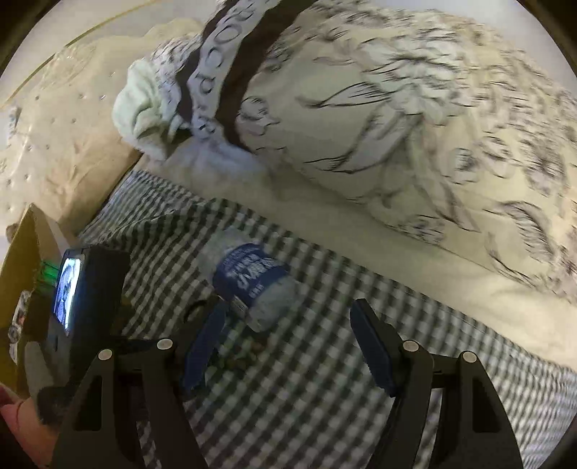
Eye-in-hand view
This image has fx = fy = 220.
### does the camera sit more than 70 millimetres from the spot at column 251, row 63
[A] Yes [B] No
[A] Yes

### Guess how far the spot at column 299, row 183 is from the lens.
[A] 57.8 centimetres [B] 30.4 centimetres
[B] 30.4 centimetres

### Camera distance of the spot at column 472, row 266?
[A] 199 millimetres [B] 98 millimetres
[A] 199 millimetres

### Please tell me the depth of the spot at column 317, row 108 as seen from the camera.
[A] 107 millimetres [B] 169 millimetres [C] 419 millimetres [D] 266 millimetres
[B] 169 millimetres

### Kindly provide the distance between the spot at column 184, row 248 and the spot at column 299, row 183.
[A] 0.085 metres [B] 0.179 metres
[B] 0.179 metres

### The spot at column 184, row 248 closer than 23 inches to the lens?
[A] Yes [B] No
[A] Yes

